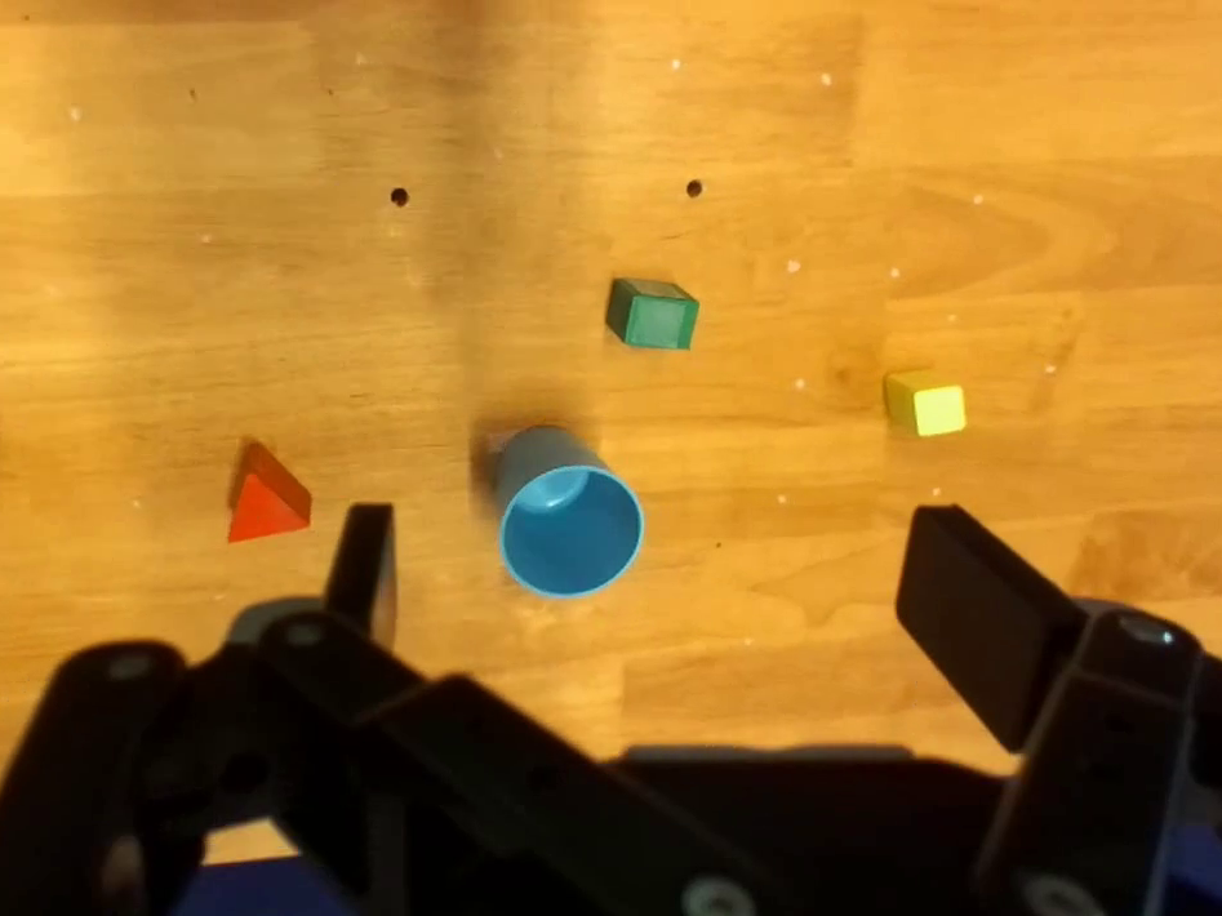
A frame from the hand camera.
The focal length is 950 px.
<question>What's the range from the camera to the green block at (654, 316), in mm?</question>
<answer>526 mm</answer>
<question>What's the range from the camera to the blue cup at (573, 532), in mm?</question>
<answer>586 mm</answer>
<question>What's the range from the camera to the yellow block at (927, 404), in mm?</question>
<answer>580 mm</answer>
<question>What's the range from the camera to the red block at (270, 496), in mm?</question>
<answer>538 mm</answer>
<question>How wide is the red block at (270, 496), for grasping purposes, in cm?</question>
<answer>4.9 cm</answer>
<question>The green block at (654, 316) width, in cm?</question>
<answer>3.8 cm</answer>
